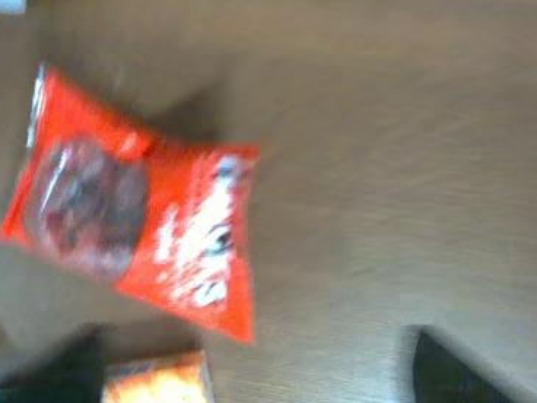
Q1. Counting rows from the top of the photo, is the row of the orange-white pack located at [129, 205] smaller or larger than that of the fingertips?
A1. smaller

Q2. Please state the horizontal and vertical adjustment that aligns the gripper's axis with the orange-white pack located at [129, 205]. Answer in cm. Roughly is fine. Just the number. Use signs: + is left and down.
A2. [7, 5]

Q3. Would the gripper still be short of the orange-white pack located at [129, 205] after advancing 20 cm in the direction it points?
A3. no

